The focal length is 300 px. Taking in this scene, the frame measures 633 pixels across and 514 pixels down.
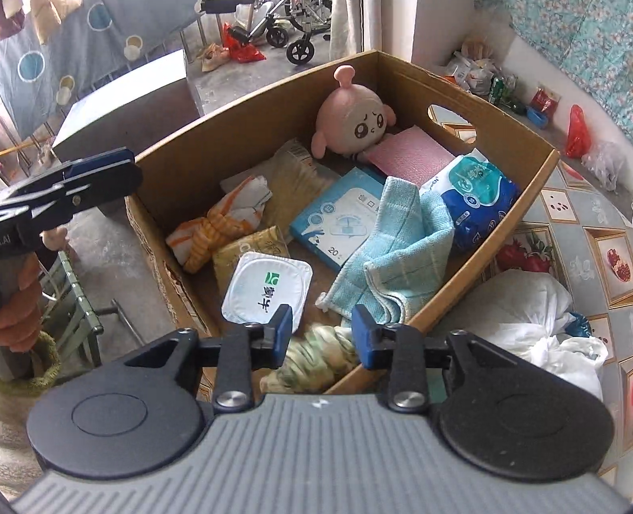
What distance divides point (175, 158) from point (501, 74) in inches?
75.48

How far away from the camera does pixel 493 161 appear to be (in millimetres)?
343

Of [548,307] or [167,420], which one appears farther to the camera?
[548,307]

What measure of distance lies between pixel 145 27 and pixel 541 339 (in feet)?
8.219

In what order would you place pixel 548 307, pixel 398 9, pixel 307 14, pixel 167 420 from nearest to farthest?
pixel 167 420 → pixel 548 307 → pixel 398 9 → pixel 307 14

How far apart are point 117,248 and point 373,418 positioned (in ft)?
4.320

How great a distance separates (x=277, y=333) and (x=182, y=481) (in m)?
0.065

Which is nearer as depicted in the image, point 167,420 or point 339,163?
point 167,420

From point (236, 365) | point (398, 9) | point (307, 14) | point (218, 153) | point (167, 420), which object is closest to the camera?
point (167, 420)

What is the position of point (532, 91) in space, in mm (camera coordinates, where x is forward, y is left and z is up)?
(1286, -1351, 1024)

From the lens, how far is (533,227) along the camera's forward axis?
0.355 m

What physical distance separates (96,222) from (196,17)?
5.663 feet

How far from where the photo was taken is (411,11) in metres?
1.085

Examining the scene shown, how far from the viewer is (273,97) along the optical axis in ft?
1.160

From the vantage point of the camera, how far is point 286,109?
37.3 cm

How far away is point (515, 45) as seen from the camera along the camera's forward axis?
1165 mm

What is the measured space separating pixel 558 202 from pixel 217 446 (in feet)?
1.828

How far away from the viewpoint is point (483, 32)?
127.0 cm

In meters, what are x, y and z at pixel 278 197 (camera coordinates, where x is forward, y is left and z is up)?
(0.369, 0.048, 0.074)

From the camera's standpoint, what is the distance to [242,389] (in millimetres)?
62

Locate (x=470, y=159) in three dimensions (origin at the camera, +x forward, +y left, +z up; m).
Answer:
(0.336, -0.200, 0.126)

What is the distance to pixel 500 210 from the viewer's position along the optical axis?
0.987 feet

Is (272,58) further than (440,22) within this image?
Yes
